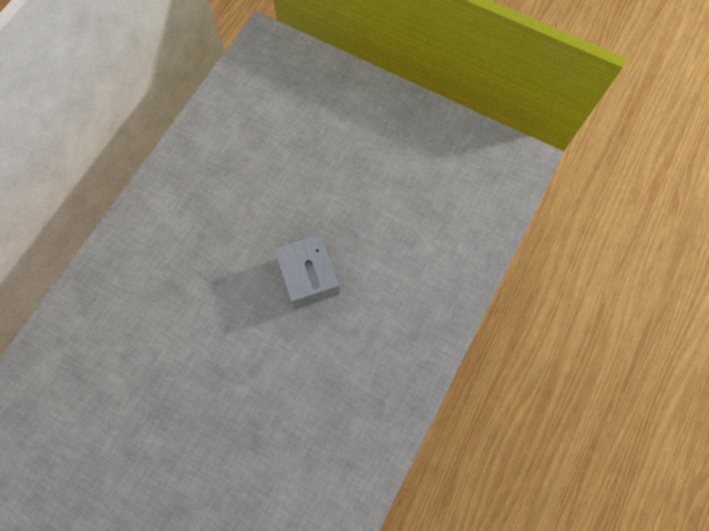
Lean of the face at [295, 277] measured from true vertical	90°
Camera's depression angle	72°
